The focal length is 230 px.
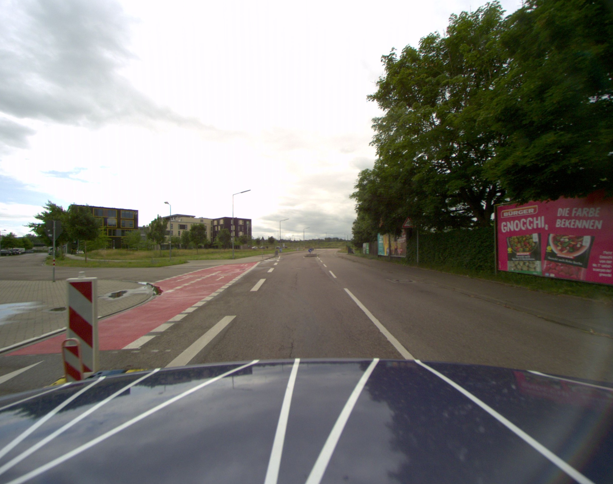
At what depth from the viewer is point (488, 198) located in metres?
11.8

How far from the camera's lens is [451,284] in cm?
957

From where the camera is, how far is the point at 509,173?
233 inches

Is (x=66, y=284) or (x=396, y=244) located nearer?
(x=66, y=284)

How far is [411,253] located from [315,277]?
27.8 ft

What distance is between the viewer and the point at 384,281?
11.0m

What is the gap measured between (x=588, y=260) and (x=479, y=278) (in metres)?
3.76

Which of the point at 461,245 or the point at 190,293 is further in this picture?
the point at 461,245

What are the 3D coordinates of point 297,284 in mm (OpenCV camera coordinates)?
(-446, 1841, 10170)

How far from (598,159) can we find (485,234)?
6190 millimetres

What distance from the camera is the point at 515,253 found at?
893cm

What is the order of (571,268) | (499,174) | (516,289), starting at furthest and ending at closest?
(516,289)
(571,268)
(499,174)

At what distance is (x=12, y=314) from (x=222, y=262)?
63.9 feet

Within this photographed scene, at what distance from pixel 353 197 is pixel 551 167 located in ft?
30.5

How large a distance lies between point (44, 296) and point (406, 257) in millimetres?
19763

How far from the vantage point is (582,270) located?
6.88 metres

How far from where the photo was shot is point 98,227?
24041mm

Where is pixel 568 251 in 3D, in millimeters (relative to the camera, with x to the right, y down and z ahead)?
(7726, 300, 7233)

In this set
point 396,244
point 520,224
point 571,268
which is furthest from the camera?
point 396,244

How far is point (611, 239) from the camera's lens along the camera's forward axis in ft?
20.6

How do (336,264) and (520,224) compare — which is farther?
(336,264)

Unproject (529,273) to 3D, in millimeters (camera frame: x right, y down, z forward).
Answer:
(7679, 1102, 8390)

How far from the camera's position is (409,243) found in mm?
17358
